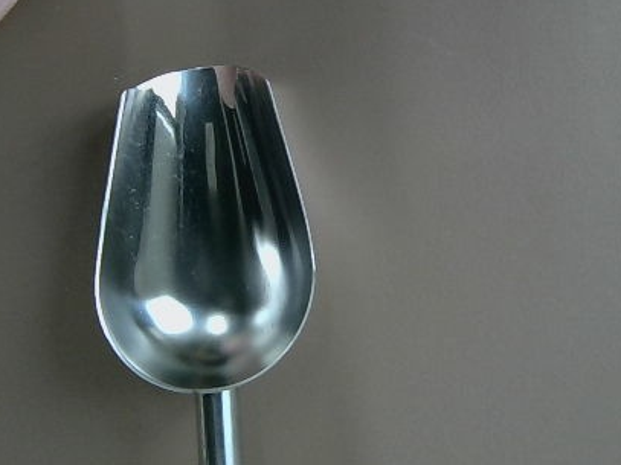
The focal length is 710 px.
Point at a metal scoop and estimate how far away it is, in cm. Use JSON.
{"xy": [203, 253], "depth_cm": 32.6}
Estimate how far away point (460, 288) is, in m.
0.33
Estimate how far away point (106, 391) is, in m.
0.35
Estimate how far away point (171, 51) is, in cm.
34.3
